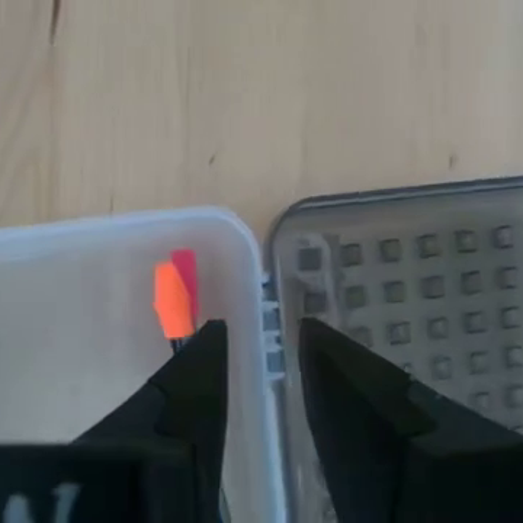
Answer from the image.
Query: How much lateral travel brings the tool tip in line with the orange-tipped pencil at 173,297? (in meters) Number only. Use signs: + is left.
Result: 0.027
Query: What's the sideways correction so the jaws line up with the open grey lid at 452,307? (in meters) Number only. Use signs: + is left.
Result: -0.084
Query: What distance along the pointing axis separates the jaws from the orange-tipped pencil at 173,297? (in meters) Number only.
Result: 0.056
Query: Forward gap along the gripper's axis between gripper tips and the open grey lid at 452,307? (in meters) Number only.
Result: 0.073
